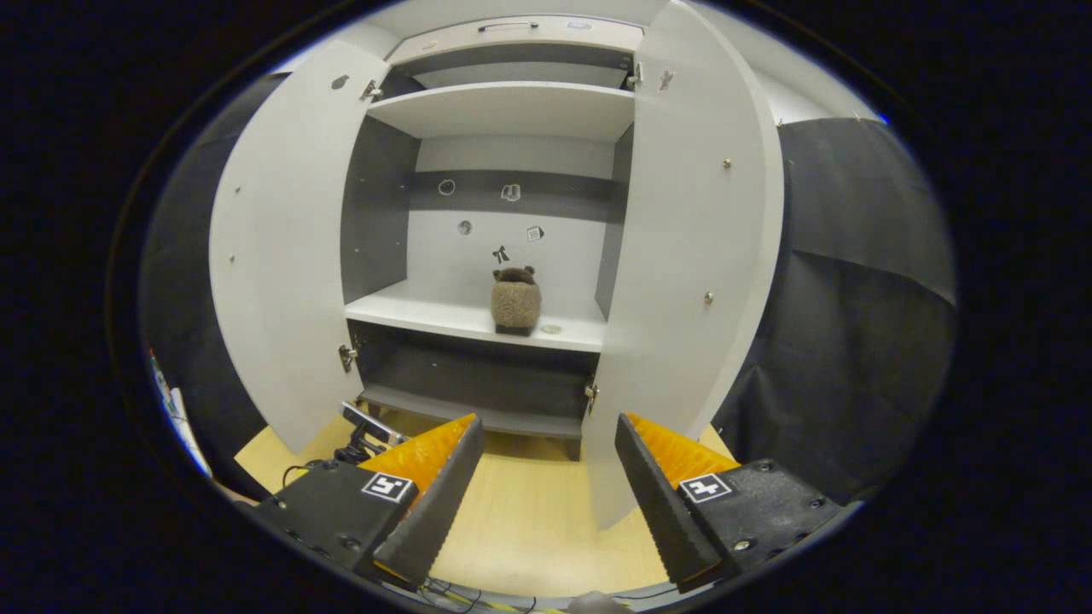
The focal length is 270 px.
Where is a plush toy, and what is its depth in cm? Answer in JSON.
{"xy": [517, 297], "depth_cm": 38.1}
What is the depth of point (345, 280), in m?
0.398
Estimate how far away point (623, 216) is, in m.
0.438
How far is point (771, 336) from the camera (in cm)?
83.8
